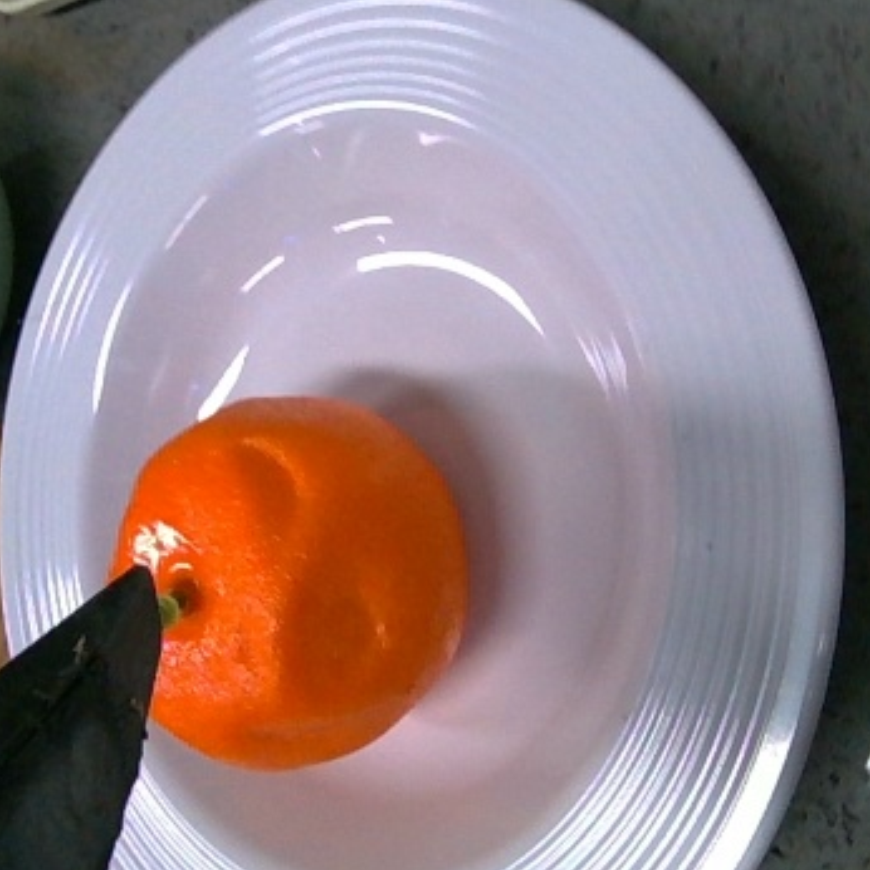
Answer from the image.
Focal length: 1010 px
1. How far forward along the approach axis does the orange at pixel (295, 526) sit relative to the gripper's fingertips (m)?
approximately 0.063 m
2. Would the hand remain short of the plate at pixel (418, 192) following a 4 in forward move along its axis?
yes
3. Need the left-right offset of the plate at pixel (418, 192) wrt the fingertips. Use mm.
left: 19 mm
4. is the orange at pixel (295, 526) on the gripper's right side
no
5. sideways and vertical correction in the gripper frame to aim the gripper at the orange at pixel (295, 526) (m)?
left: 0.038 m, then down: 0.043 m
